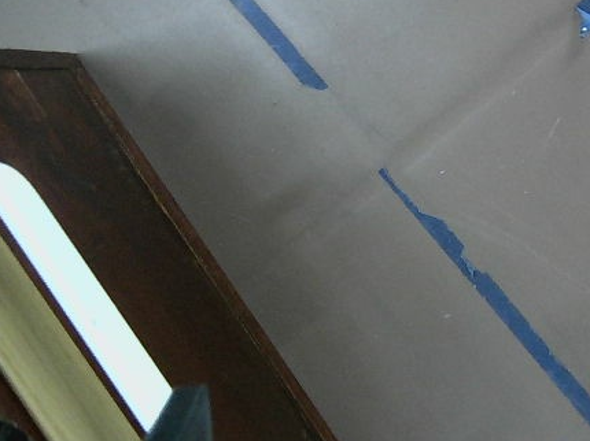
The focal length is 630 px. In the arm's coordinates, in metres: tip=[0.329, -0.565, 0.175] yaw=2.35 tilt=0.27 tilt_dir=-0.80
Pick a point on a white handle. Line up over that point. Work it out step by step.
White handle: pixel (133, 373)
Where the gripper would land: (465, 249)
Offset right in the picture ≈ -0.090 m
Offset up in the picture ≈ -0.008 m
Picture right, in the arm's axes = (cos(yaw), sin(yaw)) = (cos(2.35), sin(2.35)) = (-0.703, 0.711)
Picture up, in the arm's axes = (-sin(yaw), cos(yaw)) = (-0.711, -0.703)
Move = offset right · picture right + offset up · picture up = -0.090 · (-0.703, 0.711) + (-0.008) · (-0.711, -0.703) = (0.069, -0.058) m
Goal = tip + move = (0.329, -0.565) + (0.069, -0.058) = (0.398, -0.623) m
Length of the move = √(0.069² + (-0.058)²) = 0.090 m
Lined up to begin with (within 0.02 m)? 0.090 ≥ 0.02, so no
